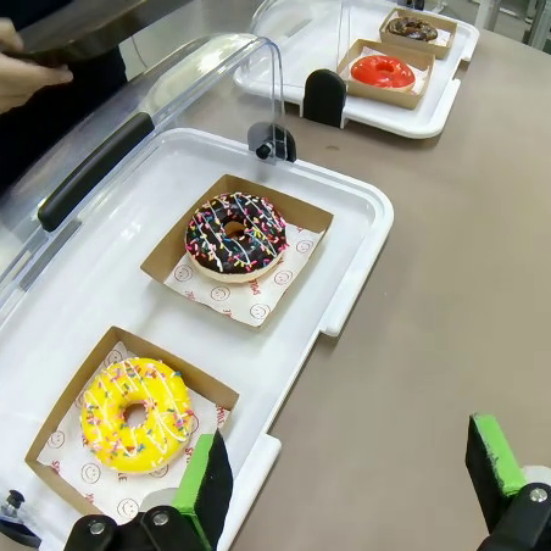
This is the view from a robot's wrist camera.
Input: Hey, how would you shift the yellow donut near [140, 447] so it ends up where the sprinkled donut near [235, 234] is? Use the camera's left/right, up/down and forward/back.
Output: 45 mm to the right; 171 mm up; 129 mm forward.
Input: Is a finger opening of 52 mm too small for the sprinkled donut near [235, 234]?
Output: Yes.
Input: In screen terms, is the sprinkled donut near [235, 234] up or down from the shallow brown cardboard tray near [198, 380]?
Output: Up.
